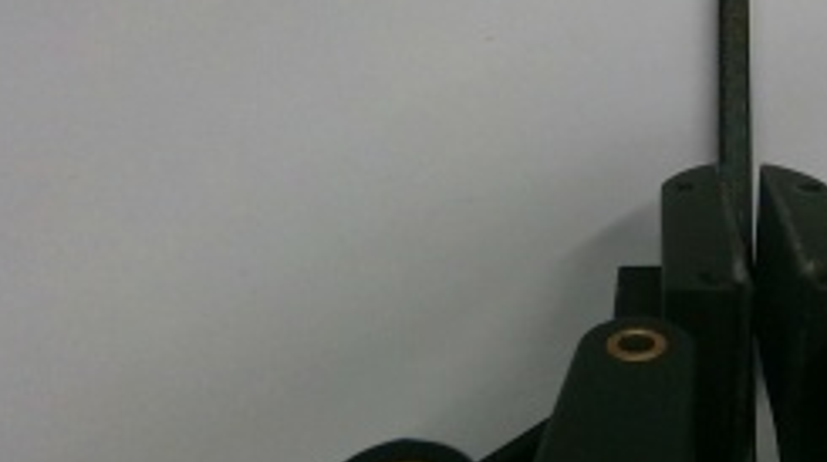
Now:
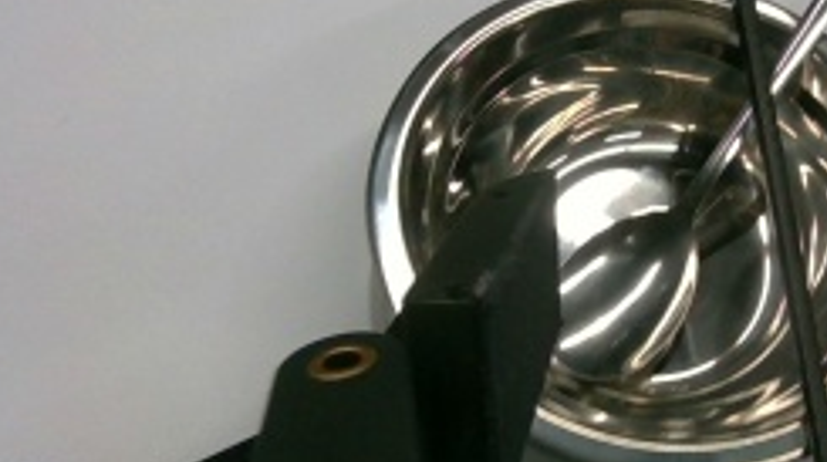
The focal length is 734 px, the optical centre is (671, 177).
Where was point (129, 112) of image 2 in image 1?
out of view
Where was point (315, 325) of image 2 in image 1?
out of view
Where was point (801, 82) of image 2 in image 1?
out of view
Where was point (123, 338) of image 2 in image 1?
out of view
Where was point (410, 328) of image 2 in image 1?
on the gripper
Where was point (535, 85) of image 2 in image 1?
out of view
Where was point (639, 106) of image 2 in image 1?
out of view
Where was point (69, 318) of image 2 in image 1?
out of view
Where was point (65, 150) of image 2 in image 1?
out of view
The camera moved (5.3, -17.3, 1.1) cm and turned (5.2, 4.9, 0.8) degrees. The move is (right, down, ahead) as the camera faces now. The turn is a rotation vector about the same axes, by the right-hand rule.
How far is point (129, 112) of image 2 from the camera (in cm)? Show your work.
Same point in image 1: out of view, so can't triangulate
Depth by eye ≈ 21.7 cm
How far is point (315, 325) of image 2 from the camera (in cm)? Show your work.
Same point in image 1: out of view, so can't triangulate
Depth by eye ≈ 19.2 cm
